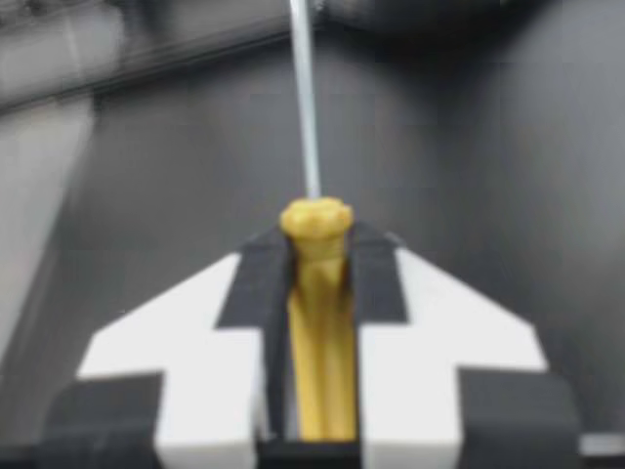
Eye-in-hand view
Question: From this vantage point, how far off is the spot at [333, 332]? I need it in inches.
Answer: 4.8 inches

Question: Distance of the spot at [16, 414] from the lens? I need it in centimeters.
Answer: 36.9 centimeters

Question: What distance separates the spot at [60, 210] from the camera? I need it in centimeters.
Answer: 49.3 centimeters

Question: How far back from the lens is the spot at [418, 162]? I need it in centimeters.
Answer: 40.9 centimeters

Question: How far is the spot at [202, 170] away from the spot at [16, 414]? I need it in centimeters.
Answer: 21.2 centimeters

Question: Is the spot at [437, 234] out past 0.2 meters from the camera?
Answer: yes

